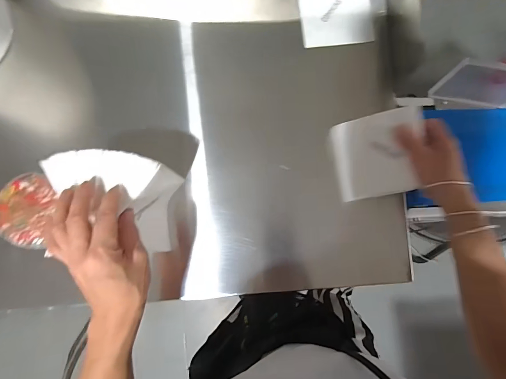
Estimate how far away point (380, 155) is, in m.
0.46
